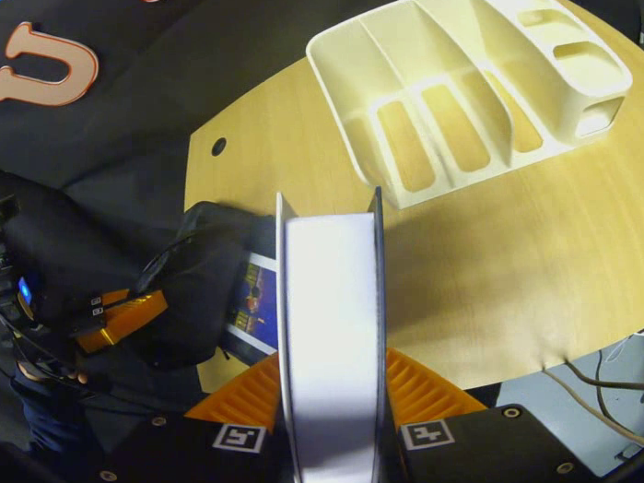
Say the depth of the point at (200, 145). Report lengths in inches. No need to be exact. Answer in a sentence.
From the viewpoint of this photo, the point at (200, 145) is 27 in away.
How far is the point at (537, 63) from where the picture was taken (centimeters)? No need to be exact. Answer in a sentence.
From the lens, the point at (537, 63) is about 21 cm away.
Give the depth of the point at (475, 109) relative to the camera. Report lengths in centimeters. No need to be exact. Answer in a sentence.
Relative to the camera, the point at (475, 109) sits at a depth of 34 cm.
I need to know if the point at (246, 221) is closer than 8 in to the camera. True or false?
false
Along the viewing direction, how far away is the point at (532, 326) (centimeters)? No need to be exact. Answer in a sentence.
The estimated depth of the point at (532, 326) from the camera is 27 cm.
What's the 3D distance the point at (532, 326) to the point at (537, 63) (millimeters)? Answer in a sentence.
Measured in 3D, the distance from the point at (532, 326) to the point at (537, 63) is 348 mm.
